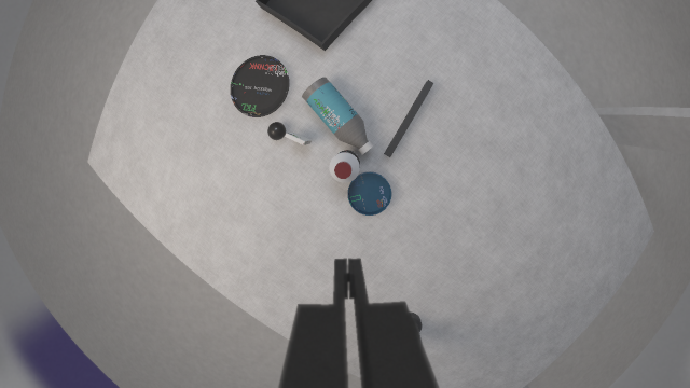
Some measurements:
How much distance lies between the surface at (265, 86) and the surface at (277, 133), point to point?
0.12 meters
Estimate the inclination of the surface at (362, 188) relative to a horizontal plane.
0 deg
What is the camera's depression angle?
77 deg
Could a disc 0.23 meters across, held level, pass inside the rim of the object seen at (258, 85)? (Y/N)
N
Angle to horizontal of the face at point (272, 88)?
0 deg
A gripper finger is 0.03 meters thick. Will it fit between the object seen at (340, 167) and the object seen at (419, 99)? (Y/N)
Y
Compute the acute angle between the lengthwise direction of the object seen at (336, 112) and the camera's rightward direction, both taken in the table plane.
50 deg
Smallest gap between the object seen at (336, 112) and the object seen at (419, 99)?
0.03 meters
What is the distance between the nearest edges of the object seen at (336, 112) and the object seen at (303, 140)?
0.05 meters
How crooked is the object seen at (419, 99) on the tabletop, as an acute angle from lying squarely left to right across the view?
60 deg
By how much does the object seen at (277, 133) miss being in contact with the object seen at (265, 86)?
0.02 meters
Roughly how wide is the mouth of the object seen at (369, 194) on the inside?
0.09 meters
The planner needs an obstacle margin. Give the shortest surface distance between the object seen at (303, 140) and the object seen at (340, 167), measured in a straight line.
0.06 meters
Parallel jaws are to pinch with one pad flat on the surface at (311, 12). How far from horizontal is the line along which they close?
90 deg
